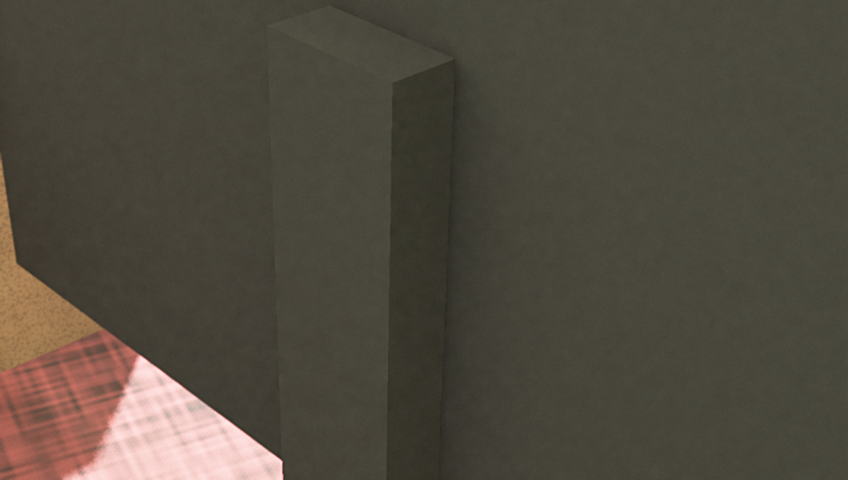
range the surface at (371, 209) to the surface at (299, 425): 10.9 centimeters
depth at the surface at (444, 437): 47.6 centimeters
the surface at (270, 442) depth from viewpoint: 56.4 centimeters
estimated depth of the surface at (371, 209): 41.6 centimeters
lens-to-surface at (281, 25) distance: 42.1 centimeters
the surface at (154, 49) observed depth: 52.3 centimeters
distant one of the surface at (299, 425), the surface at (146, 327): The surface at (146, 327)
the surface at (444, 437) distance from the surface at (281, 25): 15.1 centimeters
